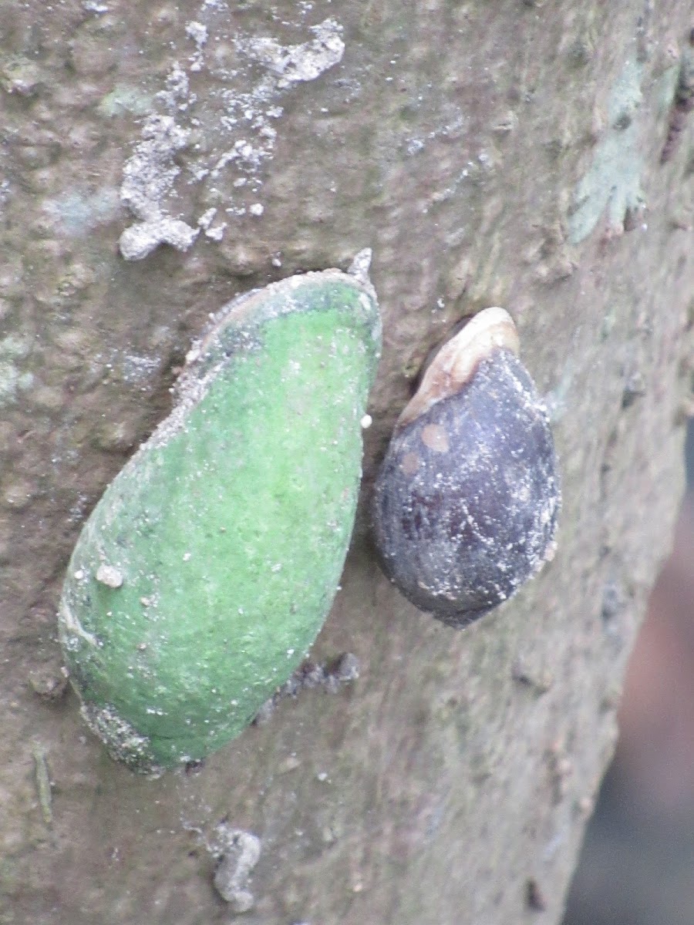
What would you say the width of the dark snail at (468, 477) is? A rough figure will do. about 1 centimetre
Camera-to-dark snail at (468, 477) range? A rough figure will do. about 11 centimetres
Estimate depth: the algae-covered shell at (225, 524). A rough figure will do. about 10 centimetres
How long is the algae-covered shell at (225, 524), measured along its longest visible side? A rough figure will do. about 3 centimetres
What's the span of the dark snail at (468, 477) along its longest direction? A rough figure will do. about 2 centimetres
Would a 3 centimetres slot accommodate the algae-covered shell at (225, 524) widthwise? True or false? true
